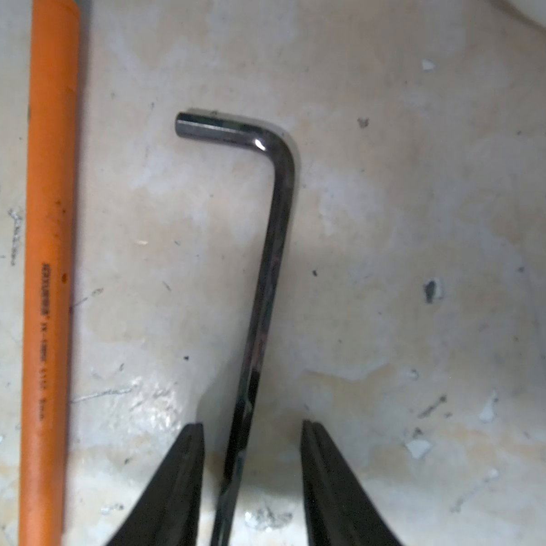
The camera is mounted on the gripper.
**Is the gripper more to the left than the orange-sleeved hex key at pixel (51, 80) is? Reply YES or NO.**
NO

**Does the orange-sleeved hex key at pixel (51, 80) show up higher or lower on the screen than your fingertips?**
higher

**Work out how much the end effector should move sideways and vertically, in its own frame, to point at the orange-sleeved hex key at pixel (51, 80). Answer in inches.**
left: 2 in, up: 4 in

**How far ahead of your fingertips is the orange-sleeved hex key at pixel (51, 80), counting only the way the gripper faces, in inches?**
1 in

